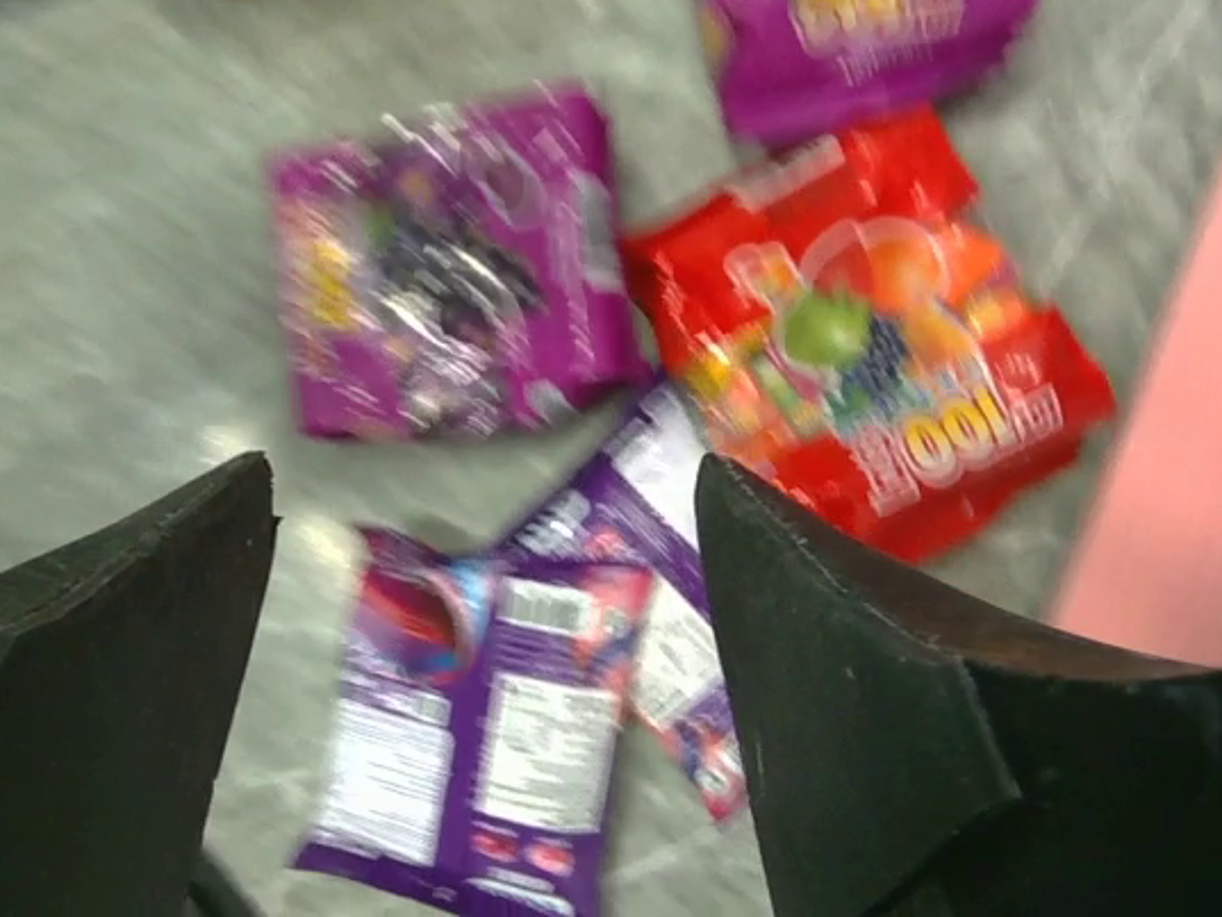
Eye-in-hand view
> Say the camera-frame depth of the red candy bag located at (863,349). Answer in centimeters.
35.9 cm
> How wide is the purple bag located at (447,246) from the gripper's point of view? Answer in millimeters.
147 mm
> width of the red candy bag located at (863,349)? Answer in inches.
5.4 in
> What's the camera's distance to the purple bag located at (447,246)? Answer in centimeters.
39.5 cm
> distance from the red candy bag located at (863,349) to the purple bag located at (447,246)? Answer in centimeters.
18.0 cm
